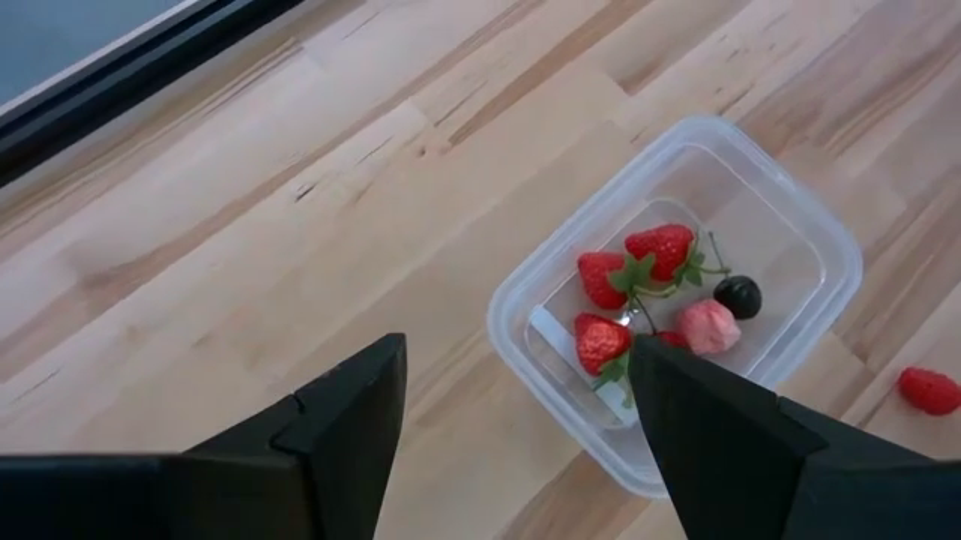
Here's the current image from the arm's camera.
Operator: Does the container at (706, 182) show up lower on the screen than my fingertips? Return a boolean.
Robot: False.
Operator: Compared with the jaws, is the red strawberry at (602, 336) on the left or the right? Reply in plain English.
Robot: In the photo, the red strawberry at (602, 336) is found to the right of the gripper.
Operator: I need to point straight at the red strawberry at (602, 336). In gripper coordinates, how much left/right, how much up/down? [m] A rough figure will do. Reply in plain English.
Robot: In the end effector's frame, pointing the fingers straight at the red strawberry at (602, 336) calls for a shift of 0.05 m right and 0.06 m down.
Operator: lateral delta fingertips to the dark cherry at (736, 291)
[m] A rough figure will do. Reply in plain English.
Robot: The lateral move that lines the hand up with the dark cherry at (736, 291) is 0.13 m right.
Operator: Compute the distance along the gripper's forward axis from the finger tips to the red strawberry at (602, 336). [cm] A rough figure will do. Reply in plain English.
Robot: The red strawberry at (602, 336) lies ahead of the gripper tips, along the gripper axis, by 13 cm.
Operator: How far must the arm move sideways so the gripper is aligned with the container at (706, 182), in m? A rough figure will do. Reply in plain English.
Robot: The left/right displacement of the container at (706, 182) relative to the tool tip is 0.13 m right.
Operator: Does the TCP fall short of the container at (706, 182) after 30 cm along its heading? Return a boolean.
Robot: false
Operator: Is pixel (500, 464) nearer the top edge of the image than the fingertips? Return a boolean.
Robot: False.
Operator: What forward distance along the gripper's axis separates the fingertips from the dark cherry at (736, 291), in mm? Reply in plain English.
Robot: For the fingertips to be even with the dark cherry at (736, 291), the arm must advance 153 mm.
